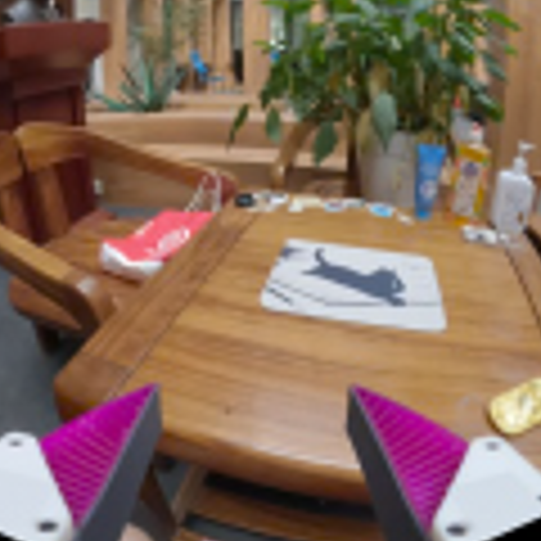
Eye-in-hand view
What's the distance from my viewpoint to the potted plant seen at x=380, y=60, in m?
1.04 metres, roughly.
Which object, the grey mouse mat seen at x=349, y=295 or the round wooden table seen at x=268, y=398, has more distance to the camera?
That would be the grey mouse mat.
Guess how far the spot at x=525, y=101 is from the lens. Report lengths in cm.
144 centimetres, roughly.
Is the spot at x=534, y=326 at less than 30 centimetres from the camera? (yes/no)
No.
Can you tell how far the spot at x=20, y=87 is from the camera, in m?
Roughly 1.19 metres from the viewpoint.
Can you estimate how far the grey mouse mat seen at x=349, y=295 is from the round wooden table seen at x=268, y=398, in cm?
I'd say 22 centimetres.
